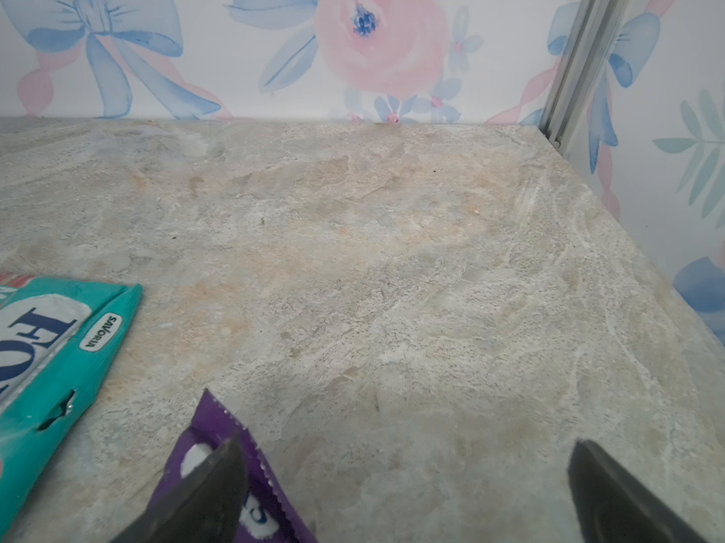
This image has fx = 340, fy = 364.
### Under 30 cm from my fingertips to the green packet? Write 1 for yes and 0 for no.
1

